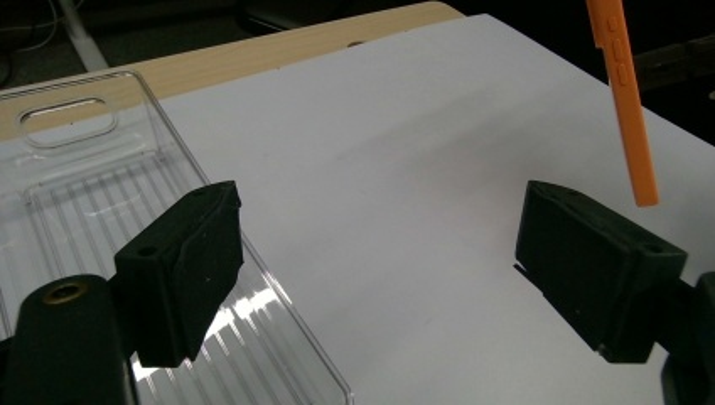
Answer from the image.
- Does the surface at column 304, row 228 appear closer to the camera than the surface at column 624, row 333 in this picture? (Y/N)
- N
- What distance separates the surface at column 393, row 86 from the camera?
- ~41.6 cm
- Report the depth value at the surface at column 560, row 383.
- ~23.8 cm
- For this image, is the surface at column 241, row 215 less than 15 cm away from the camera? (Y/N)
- N
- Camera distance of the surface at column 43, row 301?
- ~6.1 cm
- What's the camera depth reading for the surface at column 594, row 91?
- ~49.4 cm
